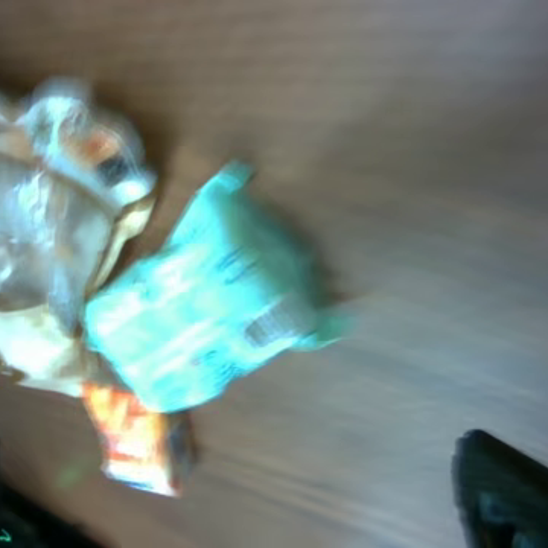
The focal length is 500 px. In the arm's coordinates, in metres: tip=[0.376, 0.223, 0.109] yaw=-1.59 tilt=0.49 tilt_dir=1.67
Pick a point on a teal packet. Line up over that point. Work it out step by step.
Teal packet: at (215, 303)
Spot straight below the gripper: (383, 239)
Offset right in the image: about -0.060 m
Offset up in the image: about -0.033 m
Image right, in the arm's axes = (cos(yaw), sin(yaw)) = (cos(-1.59), sin(-1.59)) = (-0.019, -1.000)
Image up, in the arm's axes = (-sin(yaw), cos(yaw)) = (1.000, -0.019)
Move = offset right * image right + offset up * image up = -0.060 * (-0.019, -1.000) + (-0.033) * (1.000, -0.019) = (-0.032, 0.061) m
Goal = tip + move = (0.376, 0.223) + (-0.032, 0.061) = (0.344, 0.284) m
Distance to move = sqrt((-0.032)^2 + 0.061^2) = 0.069 m
Lined up before the move (within 0.02 m)? 0.069 >= 0.02, so no
